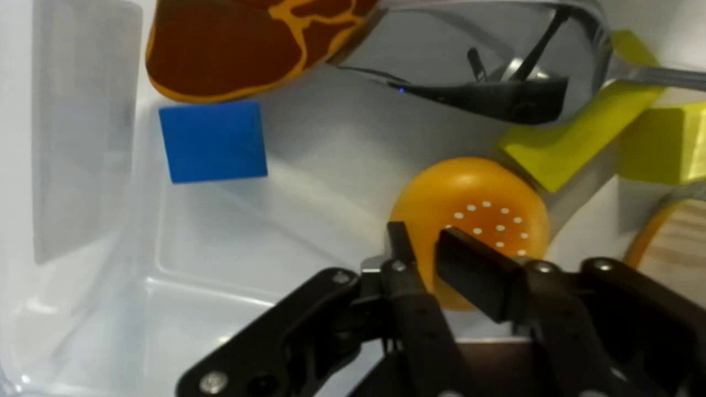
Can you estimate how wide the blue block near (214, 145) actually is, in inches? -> 1.5 inches wide.
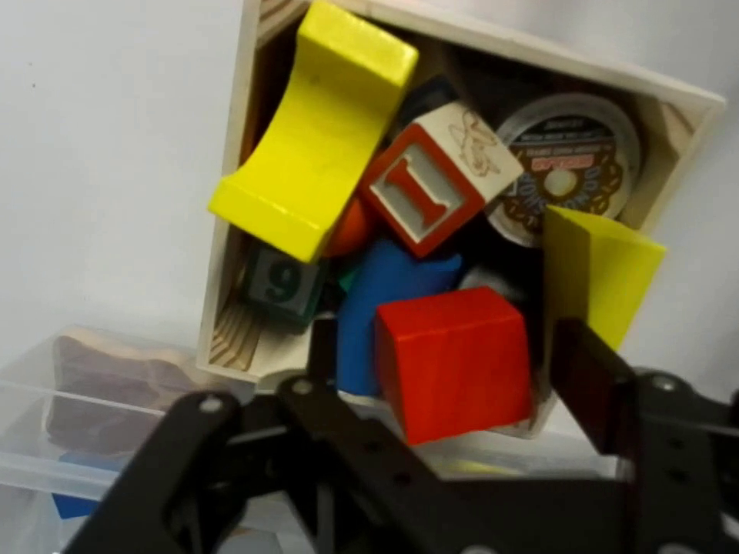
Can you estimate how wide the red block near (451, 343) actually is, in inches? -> 1.8 inches wide.
